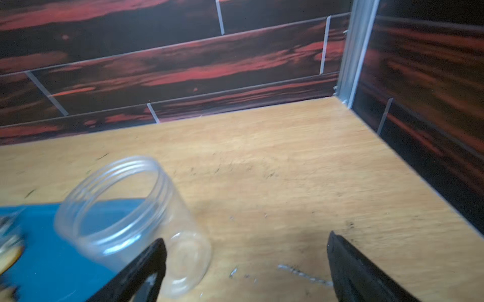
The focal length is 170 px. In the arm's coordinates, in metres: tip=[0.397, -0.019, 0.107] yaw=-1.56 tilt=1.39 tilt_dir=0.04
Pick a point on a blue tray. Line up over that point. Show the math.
Blue tray: at (53, 275)
Going straight down, the gripper lands at: (259, 300)
Offset right in the picture ≈ -0.233 m
Offset up in the picture ≈ 0.026 m
Picture right, in the arm's axes = (cos(yaw), sin(yaw)) = (cos(-1.56), sin(-1.56)) = (0.011, -1.000)
Picture up, in the arm's axes = (-sin(yaw), cos(yaw)) = (1.000, 0.011)
Move = offset right × picture right + offset up × picture up = -0.233 × (0.011, -1.000) + 0.026 × (1.000, 0.011) = (0.023, 0.233) m
New position = tip + move = (0.397, -0.019) + (0.023, 0.233) = (0.420, 0.214) m
Distance to move = √(0.023² + 0.233²) = 0.234 m
Lined up before moving (within 0.02 m)? 0.234 ≥ 0.02, so no
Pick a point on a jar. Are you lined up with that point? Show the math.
Jar: at (147, 206)
Going straight down, the gripper lands at: (259, 300)
Offset right in the picture ≈ -0.060 m
Offset up in the picture ≈ 0.018 m
Picture right, in the arm's axes = (cos(yaw), sin(yaw)) = (cos(-1.56), sin(-1.56)) = (0.011, -1.000)
Picture up, in the arm's axes = (-sin(yaw), cos(yaw)) = (1.000, 0.011)
Move = offset right × picture right + offset up × picture up = -0.060 × (0.011, -1.000) + 0.018 × (1.000, 0.011) = (0.017, 0.060) m
New position = tip + move = (0.397, -0.019) + (0.017, 0.060) = (0.414, 0.041) m
Distance to move = √(0.017² + 0.060²) = 0.062 m
Lined up (within 0.02 m)? 0.062 ≥ 0.02, so no
